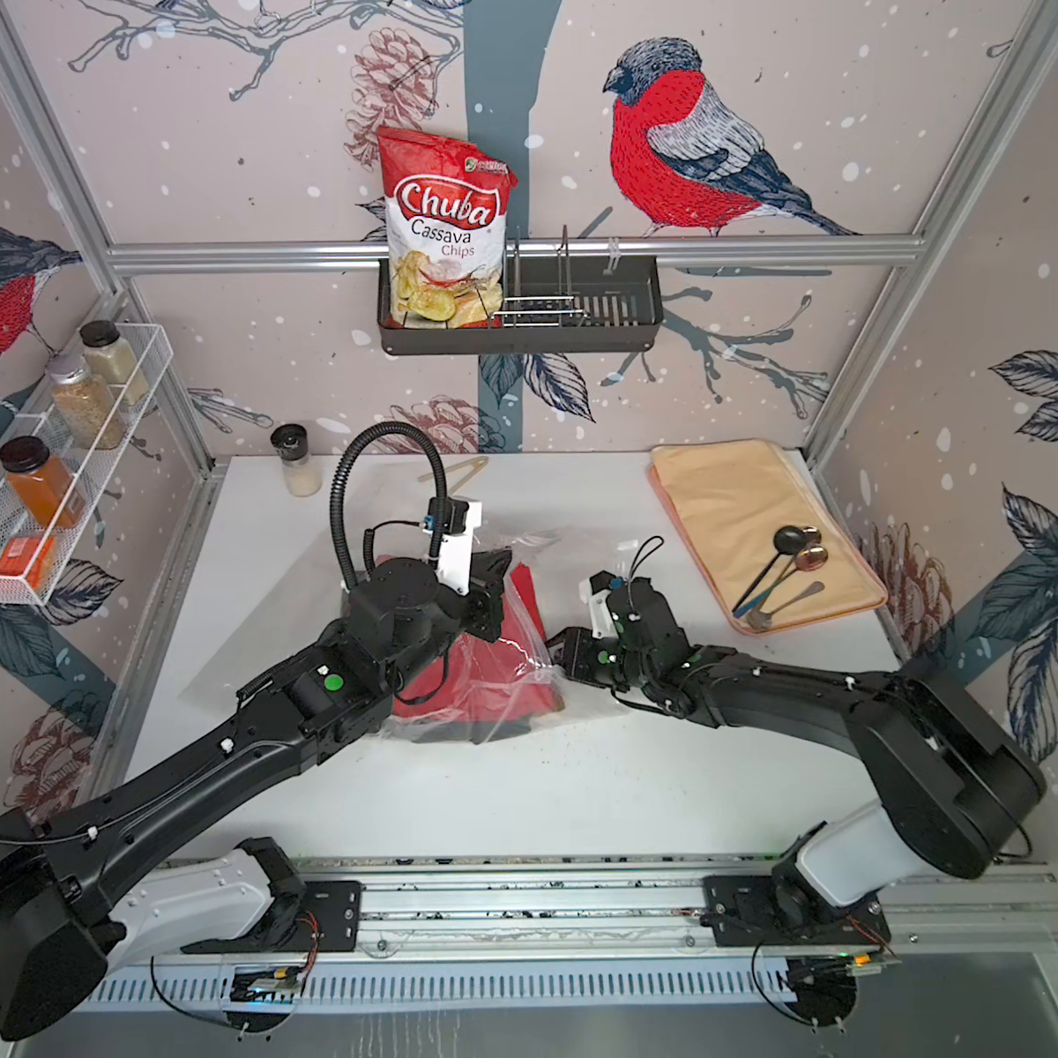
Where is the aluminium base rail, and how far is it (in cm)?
(549, 934), 73.5 cm
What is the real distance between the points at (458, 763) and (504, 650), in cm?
21.0
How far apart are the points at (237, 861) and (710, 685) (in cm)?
49.8
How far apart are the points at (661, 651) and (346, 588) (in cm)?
37.2
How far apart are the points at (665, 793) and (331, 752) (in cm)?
50.2
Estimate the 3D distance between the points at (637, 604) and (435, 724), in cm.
30.1
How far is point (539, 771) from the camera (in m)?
0.86
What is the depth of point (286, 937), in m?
0.72
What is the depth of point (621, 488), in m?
1.19
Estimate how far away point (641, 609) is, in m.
0.70
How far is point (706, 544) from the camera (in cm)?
109.3
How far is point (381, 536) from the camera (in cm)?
61.8
